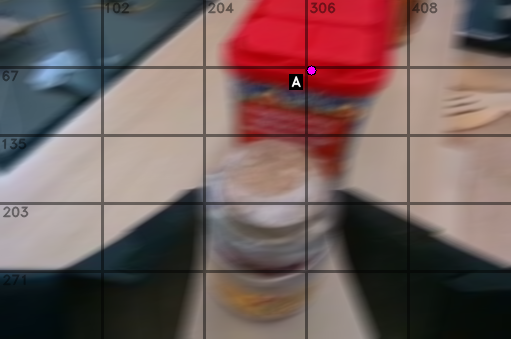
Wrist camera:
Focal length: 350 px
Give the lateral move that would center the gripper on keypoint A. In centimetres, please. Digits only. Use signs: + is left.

-1.1

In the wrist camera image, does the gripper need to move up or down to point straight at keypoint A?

up

